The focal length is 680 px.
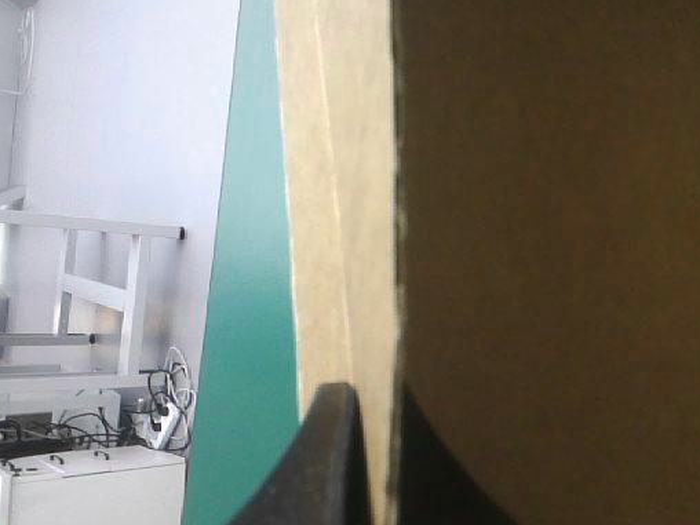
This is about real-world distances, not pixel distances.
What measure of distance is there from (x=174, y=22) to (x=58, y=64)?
129.4 cm

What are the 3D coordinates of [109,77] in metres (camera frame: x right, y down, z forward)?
(-1.012, -0.780, 2.889)

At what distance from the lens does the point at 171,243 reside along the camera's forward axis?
234.4 centimetres

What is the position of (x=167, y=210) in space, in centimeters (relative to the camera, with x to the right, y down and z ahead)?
(-63.8, -18.4, 239.2)

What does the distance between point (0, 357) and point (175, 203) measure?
57.97 inches

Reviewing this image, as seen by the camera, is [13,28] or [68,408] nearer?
[68,408]

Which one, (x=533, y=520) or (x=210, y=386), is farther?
(x=210, y=386)

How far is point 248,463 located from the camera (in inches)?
18.72

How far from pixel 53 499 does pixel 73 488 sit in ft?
0.189

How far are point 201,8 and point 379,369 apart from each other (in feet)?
7.909

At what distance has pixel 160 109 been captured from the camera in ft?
8.166

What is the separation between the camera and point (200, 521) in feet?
1.732

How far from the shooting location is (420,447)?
9.2cm

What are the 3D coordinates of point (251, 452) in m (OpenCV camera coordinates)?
(-0.068, 0.131, 0.473)

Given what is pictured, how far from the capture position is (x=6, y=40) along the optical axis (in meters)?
3.789

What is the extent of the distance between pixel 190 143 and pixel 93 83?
105.1cm

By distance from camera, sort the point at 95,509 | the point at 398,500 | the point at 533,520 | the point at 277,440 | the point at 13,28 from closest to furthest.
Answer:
the point at 398,500 → the point at 533,520 → the point at 277,440 → the point at 95,509 → the point at 13,28

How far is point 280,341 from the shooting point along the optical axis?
454 mm

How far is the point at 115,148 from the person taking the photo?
2.790 m

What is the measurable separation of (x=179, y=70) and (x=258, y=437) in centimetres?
213.8

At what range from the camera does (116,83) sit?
2829mm

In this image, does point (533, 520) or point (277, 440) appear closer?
point (533, 520)

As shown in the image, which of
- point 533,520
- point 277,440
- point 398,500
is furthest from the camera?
point 277,440
